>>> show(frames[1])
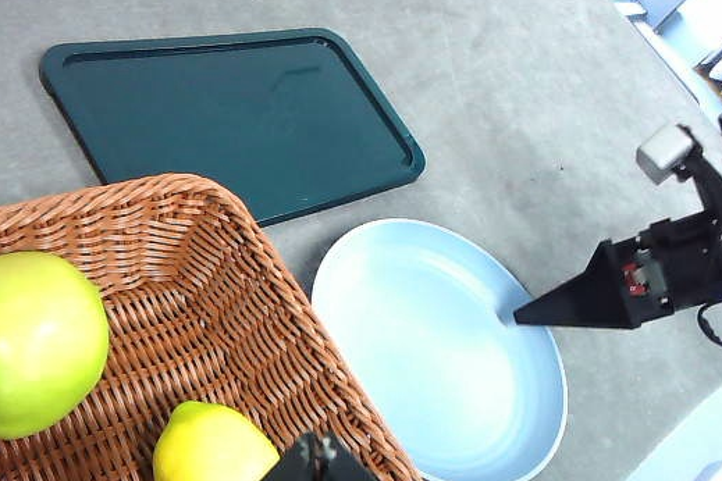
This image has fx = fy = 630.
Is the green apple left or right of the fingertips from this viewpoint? left
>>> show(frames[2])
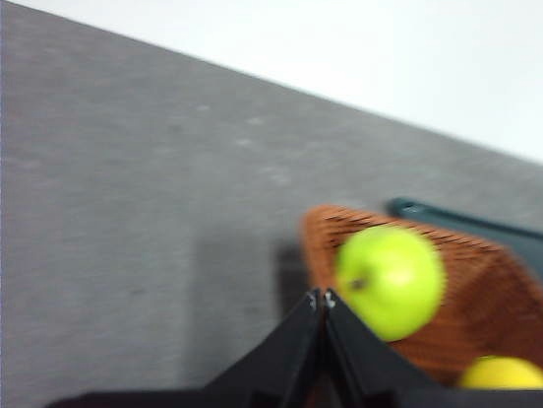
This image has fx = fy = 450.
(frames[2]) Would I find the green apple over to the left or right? right
